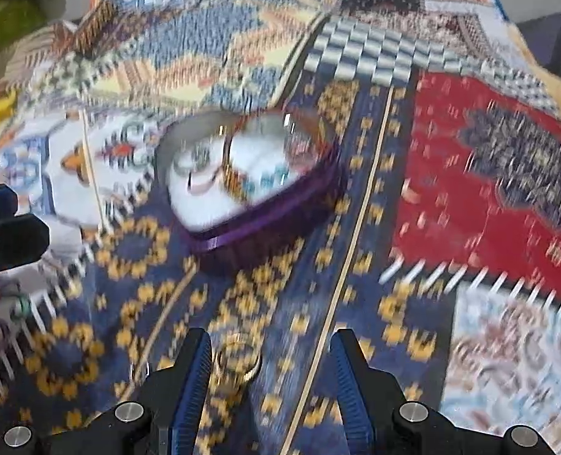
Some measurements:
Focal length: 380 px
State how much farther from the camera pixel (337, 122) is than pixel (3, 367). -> My estimate is 0.100 m.
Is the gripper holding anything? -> No, the gripper's fingers are open and don't appear to be holding anything.
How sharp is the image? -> The image is somewhat soft and grainy, with smeared fine detail.
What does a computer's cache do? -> It stores frequently used data so that it can be accessed more quickly.
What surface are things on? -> A colorful patterned patchwork cloth
